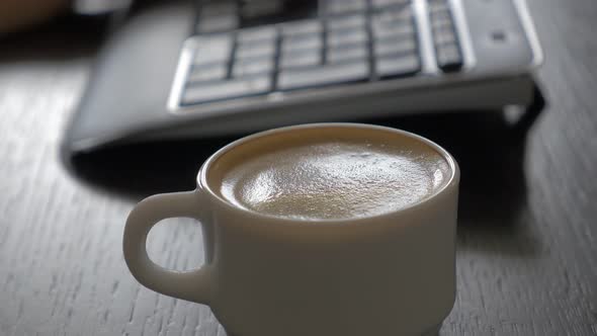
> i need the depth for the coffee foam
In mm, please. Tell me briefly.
About 361 mm from the camera.
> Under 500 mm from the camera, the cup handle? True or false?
True
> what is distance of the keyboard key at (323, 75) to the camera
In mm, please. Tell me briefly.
The depth is 509 mm.
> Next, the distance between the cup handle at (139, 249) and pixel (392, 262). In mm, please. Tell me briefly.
My estimate is 79 mm.
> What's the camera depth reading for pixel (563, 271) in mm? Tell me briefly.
Its depth is about 405 mm.
